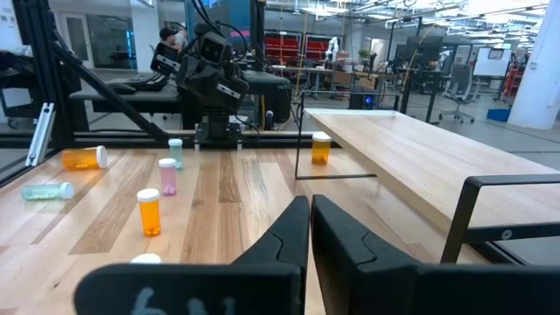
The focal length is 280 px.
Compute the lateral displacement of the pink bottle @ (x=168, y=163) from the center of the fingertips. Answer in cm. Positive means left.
+20.3
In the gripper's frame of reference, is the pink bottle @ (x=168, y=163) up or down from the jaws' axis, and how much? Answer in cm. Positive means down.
+11.6
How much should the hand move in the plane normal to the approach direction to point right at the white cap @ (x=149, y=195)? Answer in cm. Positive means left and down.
[+18.6, +11.7]
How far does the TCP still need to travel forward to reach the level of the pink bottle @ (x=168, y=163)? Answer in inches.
13.5
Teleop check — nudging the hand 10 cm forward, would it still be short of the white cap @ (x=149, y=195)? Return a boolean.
True
